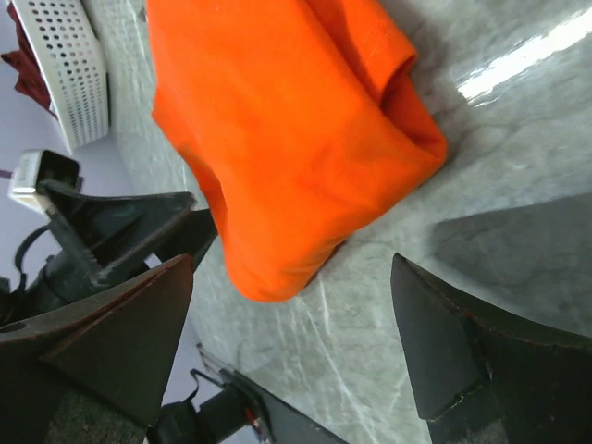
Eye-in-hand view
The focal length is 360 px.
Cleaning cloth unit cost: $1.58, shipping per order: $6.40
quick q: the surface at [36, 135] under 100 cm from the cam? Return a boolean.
true
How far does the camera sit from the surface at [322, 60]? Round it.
13 cm
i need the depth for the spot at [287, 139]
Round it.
16 cm
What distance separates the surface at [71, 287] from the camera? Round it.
28 cm
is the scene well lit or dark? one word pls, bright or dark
Bright
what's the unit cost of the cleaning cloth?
$1.58
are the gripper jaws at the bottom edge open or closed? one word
Open
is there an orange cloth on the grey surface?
Yes, there is
